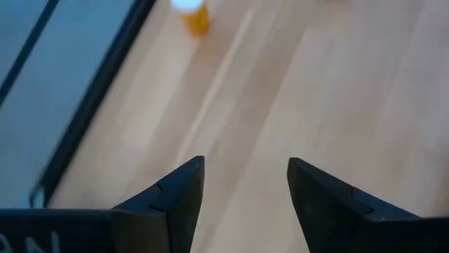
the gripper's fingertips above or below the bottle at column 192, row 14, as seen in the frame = below
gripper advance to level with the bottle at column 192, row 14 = 23.1cm
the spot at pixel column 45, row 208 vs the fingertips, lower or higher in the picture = lower
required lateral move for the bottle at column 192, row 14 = left
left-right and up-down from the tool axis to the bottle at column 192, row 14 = left by 5.5cm and up by 9.5cm
